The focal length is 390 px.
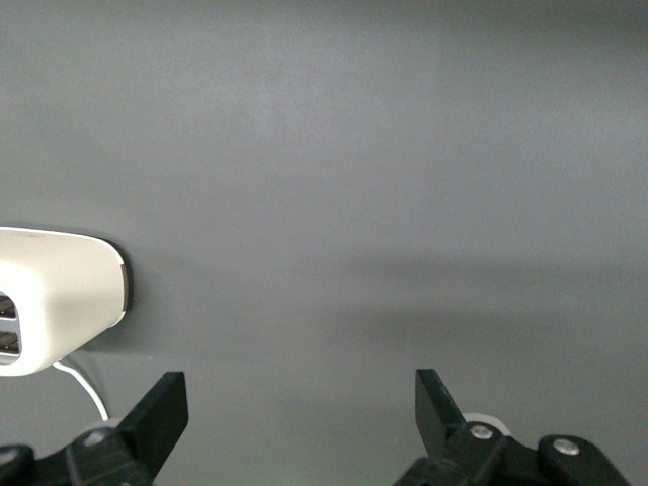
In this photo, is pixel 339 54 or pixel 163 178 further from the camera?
pixel 163 178

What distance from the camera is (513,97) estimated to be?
0.47m

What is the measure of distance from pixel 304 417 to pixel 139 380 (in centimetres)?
25.9

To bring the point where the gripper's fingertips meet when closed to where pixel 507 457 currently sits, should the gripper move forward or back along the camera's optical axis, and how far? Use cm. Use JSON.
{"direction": "back", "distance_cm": 6.4}

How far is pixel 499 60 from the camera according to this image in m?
0.47

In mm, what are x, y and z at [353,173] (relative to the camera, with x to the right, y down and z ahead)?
(34, -95, 507)

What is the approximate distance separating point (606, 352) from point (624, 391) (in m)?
0.07

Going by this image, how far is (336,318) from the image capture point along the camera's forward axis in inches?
21.77

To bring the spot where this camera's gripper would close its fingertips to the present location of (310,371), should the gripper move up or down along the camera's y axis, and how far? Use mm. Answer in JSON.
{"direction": "down", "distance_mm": 119}

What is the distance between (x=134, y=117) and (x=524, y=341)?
1.995ft

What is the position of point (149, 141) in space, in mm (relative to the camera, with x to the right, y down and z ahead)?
(-236, -141, 517)

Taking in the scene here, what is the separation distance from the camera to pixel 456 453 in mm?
99

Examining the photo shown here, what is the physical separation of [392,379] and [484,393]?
0.13 m

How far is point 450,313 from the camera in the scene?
0.54 m

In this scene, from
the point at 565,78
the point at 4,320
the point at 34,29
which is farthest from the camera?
the point at 34,29

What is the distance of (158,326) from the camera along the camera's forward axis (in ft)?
1.89

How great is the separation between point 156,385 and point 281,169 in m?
0.40

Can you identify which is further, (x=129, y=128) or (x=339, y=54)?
(x=129, y=128)

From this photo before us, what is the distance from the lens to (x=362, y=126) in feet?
1.62

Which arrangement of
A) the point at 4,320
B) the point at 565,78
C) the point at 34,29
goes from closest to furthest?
1. the point at 4,320
2. the point at 565,78
3. the point at 34,29

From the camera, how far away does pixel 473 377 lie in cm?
55.8

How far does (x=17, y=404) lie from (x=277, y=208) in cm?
54.0

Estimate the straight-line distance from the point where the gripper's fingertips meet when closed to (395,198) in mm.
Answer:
381

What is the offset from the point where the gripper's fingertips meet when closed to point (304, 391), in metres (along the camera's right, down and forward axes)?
(-0.024, 0.152, 0.418)

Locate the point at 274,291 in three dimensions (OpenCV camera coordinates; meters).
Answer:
(-0.073, 0.061, 0.551)

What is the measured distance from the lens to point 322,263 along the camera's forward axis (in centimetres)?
53.7
